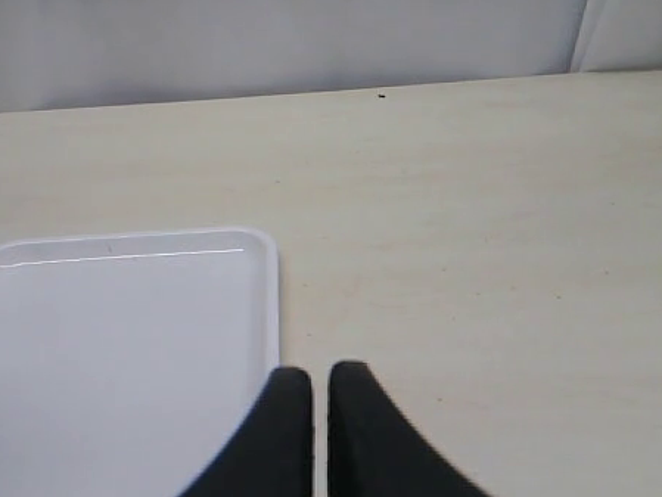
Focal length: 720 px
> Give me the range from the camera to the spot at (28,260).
Roughly 0.468 metres
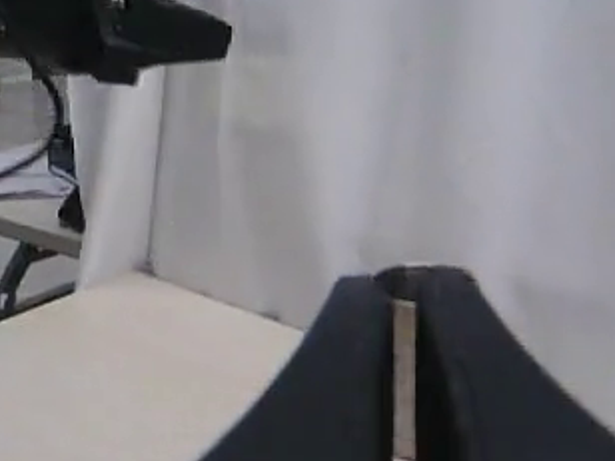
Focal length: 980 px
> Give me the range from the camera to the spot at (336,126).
Roughly 0.969 metres
